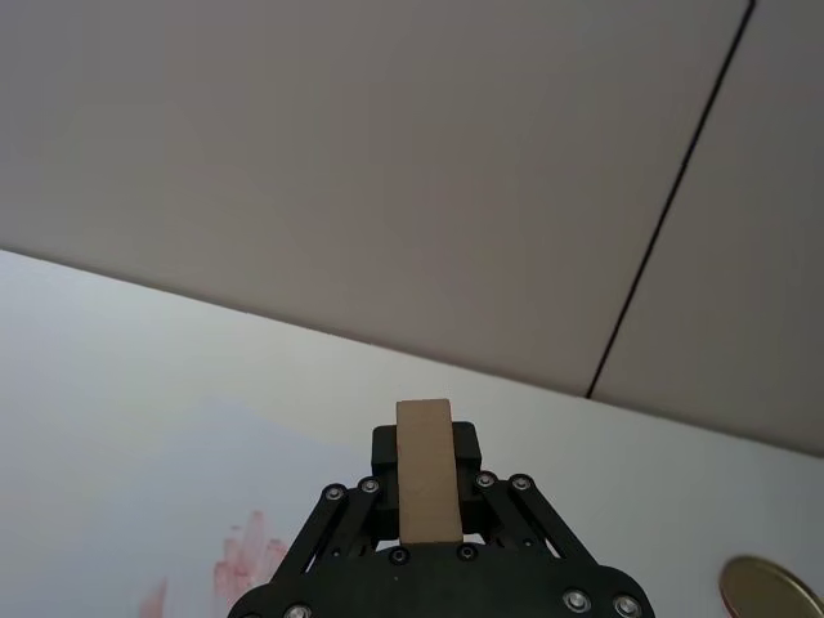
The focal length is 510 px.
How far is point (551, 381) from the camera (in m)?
0.45
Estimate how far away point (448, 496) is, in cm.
14.6
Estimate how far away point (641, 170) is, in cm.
33.9
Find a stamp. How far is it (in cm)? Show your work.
Location: (425, 473)
Edges: (398, 472), (456, 469)
Size in pixels = √((456 − 398)² + (472 − 469)²) = 58 px
Physical size ≈ 1.7 cm
Depth = focal length × physical size / size in pixels = 510 × 1.7 / 58 = 14.9 cm
